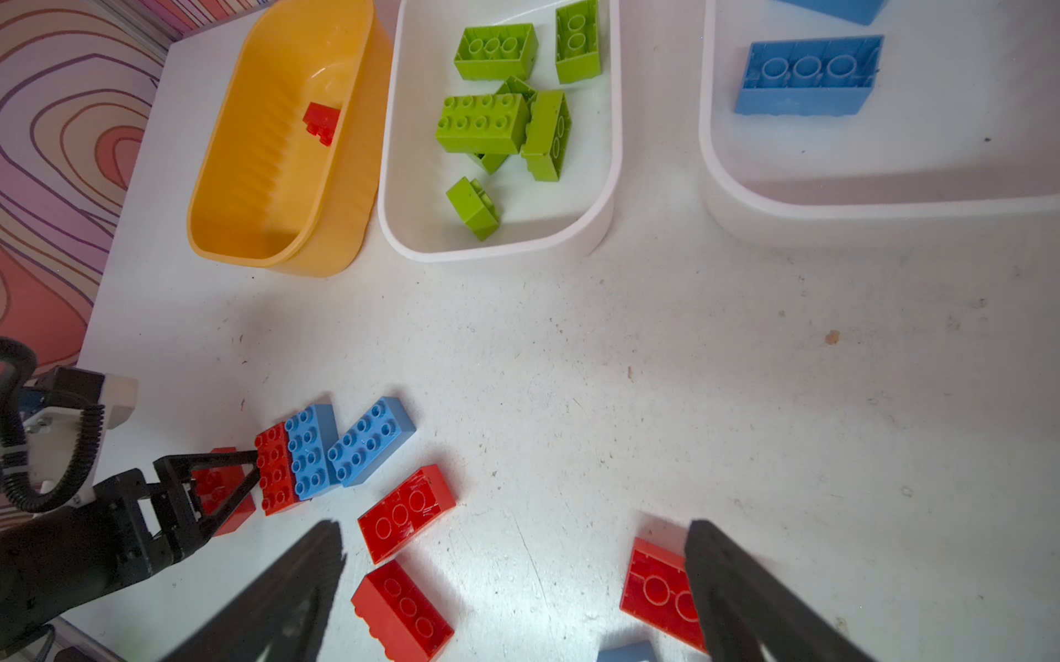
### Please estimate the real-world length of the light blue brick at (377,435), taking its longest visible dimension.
Approx. 6.9 centimetres.

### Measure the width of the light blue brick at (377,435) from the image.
Approx. 3.3 centimetres.

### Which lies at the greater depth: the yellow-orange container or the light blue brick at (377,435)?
The yellow-orange container.

